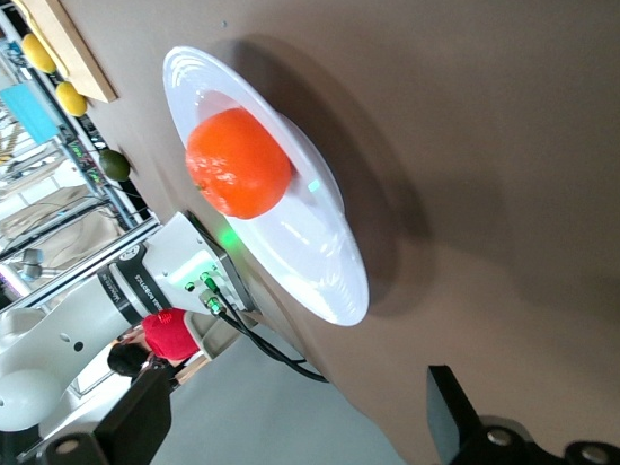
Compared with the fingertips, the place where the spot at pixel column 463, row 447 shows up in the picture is lower.
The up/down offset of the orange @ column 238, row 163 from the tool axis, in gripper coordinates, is 7.8 centimetres up.
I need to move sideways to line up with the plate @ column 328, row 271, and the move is 1.2 centimetres to the right.
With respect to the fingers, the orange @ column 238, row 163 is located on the left.
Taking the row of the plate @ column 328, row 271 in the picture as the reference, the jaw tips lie below it.
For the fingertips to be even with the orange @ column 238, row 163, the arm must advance 11.7 centimetres.
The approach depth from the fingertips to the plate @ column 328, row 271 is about 15.1 centimetres.
